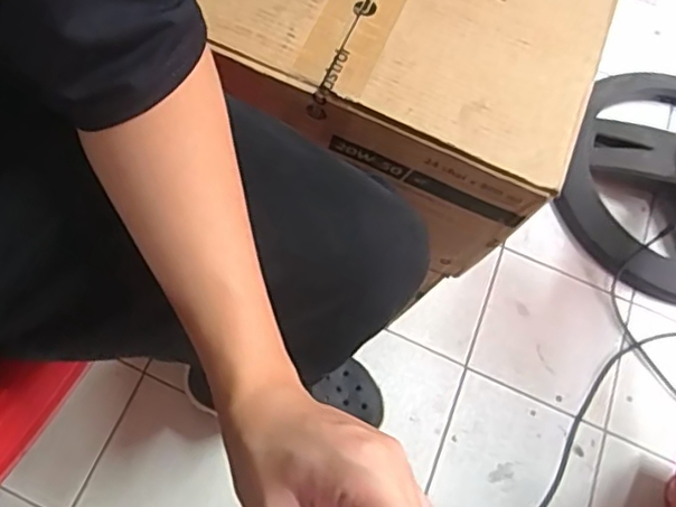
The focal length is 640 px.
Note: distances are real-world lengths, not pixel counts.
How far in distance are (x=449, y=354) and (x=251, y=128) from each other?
62.2cm

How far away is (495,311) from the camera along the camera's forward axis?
999 millimetres

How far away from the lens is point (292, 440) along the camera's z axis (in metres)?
0.290

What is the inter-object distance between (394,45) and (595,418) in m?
0.672

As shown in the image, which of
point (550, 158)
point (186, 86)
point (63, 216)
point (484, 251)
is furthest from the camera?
point (484, 251)

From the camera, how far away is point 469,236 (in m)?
0.622

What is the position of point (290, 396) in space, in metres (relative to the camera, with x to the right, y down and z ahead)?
(-0.025, 0.070, 0.321)

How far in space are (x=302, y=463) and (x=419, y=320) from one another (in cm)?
69.2

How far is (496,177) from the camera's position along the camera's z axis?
52.3 centimetres

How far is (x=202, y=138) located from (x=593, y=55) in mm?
393

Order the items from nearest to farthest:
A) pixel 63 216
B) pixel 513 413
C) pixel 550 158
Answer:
pixel 63 216 < pixel 550 158 < pixel 513 413

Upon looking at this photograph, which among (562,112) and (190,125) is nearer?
(190,125)

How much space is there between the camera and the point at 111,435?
33.33 inches

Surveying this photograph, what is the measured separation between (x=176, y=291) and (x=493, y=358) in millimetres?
722

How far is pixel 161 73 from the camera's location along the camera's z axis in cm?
31.1

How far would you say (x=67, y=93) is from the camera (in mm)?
300

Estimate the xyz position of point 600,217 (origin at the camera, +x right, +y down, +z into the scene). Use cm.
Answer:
(40.4, -6.0, 107.2)

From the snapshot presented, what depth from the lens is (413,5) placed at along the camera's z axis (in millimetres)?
563

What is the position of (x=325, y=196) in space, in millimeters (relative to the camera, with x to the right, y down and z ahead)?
(-9, -37, 411)

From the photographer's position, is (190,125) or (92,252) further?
(92,252)

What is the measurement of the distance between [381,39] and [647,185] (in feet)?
2.307

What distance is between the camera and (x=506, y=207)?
555 millimetres

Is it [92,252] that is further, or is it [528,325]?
[528,325]
